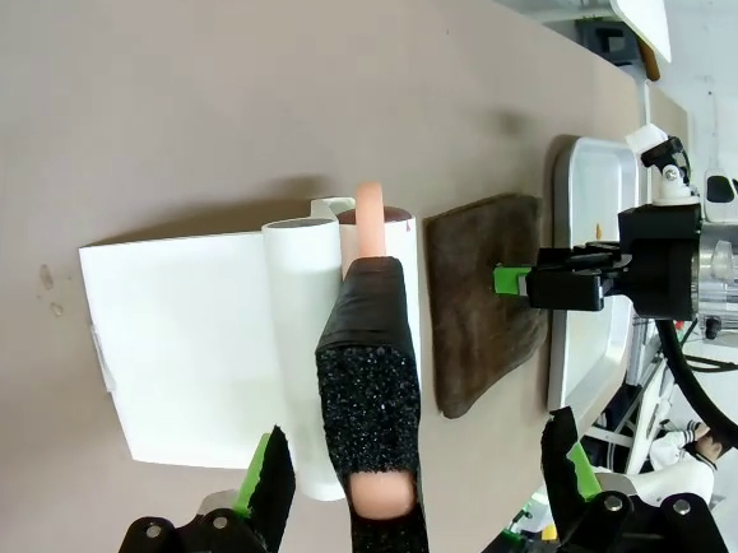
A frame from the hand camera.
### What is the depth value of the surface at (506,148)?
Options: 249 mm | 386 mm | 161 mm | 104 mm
386 mm

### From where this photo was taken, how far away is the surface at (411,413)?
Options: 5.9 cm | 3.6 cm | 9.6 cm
9.6 cm

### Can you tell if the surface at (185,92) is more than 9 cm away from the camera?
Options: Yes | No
Yes

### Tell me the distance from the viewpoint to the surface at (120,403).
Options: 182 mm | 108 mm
182 mm

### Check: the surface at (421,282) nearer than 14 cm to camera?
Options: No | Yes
No

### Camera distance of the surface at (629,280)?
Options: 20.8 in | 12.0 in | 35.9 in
12.0 in

